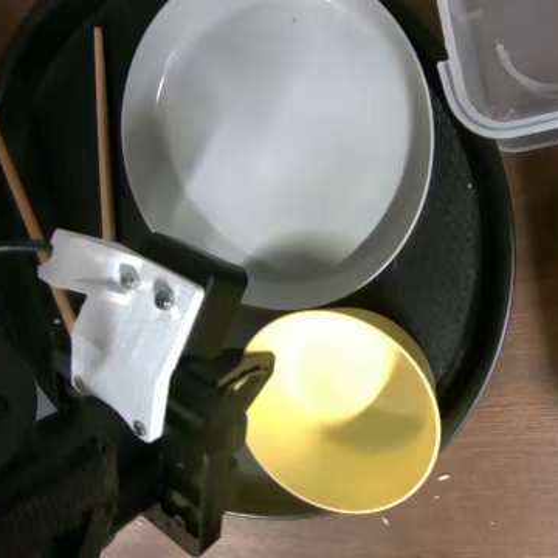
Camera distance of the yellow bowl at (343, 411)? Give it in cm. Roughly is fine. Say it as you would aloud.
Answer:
Thirty-two centimetres.
